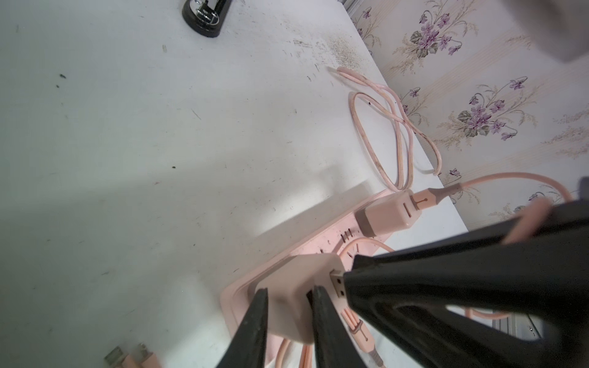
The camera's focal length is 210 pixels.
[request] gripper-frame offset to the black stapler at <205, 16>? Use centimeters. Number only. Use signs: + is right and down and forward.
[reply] (-8.6, -13.3, 19.5)
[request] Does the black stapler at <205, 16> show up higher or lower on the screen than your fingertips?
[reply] higher
